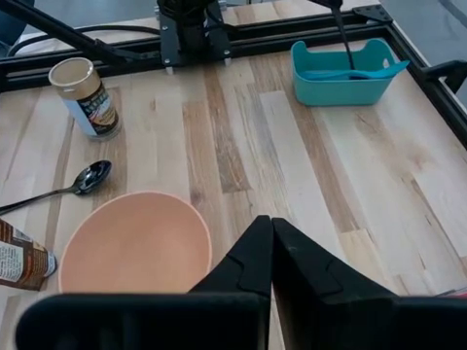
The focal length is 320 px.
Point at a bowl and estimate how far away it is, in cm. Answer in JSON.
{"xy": [139, 246], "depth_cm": 37.2}
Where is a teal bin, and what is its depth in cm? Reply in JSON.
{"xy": [338, 90], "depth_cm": 47.7}
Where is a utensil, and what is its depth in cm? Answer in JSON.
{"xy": [91, 176], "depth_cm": 43.0}
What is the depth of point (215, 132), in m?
0.492
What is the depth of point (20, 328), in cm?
3.4
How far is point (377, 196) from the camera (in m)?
0.420
